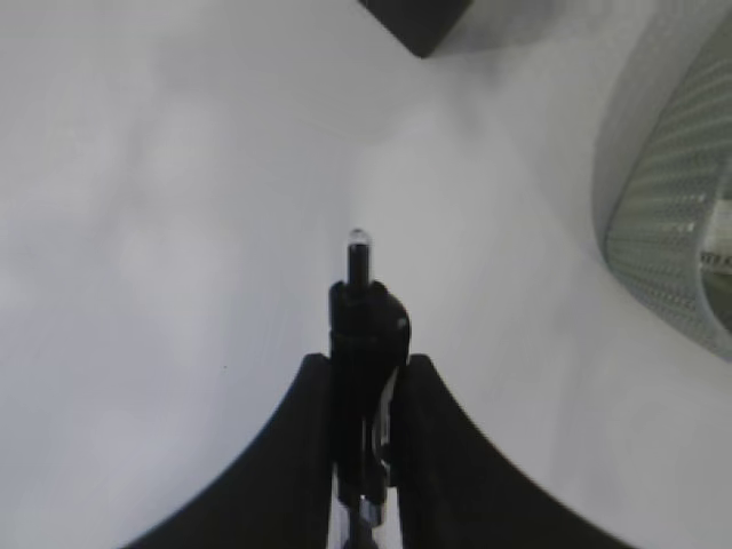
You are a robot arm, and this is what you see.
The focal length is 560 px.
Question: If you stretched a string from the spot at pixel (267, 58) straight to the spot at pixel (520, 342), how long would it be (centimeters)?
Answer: approx 19.8 centimeters

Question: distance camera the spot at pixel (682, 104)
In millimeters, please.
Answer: Its depth is about 280 millimeters.

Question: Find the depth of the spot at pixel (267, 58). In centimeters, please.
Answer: About 28.3 centimeters.

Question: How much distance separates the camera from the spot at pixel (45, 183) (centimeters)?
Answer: Looks like 27.5 centimeters.

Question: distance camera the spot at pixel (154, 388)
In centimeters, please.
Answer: It's 28.3 centimeters away.

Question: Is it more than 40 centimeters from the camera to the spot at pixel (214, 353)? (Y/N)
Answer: N

